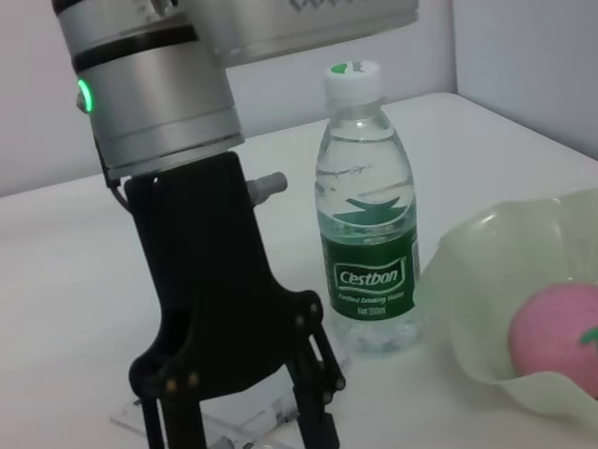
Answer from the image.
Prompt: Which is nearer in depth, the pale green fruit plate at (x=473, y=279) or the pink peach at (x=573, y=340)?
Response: the pink peach

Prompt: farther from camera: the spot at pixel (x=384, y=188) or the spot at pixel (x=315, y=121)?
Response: the spot at pixel (x=315, y=121)

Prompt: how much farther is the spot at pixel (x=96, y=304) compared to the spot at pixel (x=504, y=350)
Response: 13.5 cm

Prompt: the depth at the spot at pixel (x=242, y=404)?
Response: 44.9 cm

